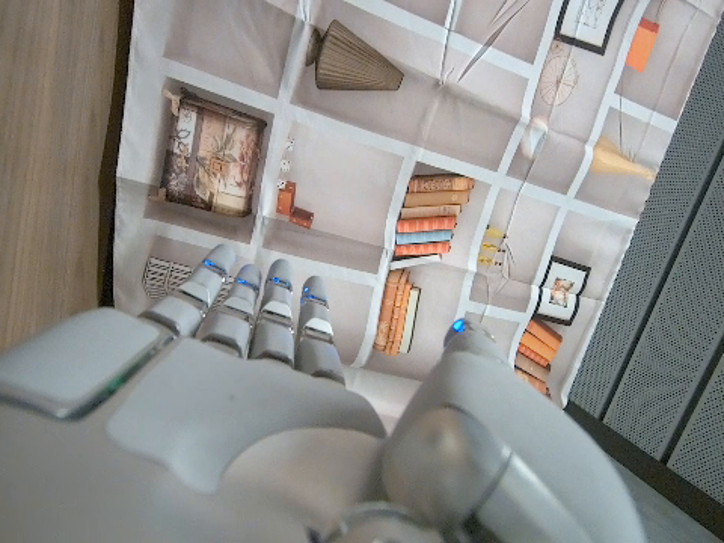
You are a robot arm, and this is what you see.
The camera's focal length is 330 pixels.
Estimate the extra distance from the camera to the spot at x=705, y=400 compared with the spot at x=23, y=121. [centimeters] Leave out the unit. 83.7
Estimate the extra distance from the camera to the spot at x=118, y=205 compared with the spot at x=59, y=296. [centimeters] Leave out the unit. 5.5
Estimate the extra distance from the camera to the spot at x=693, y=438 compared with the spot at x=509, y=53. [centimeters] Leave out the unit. 56.3
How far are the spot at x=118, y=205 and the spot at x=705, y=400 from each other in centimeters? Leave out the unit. 152.5
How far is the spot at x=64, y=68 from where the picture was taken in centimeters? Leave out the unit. 28.6
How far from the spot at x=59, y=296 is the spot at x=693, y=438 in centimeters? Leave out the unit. 156.0
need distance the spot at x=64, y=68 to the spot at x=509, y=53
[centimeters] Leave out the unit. 55.7
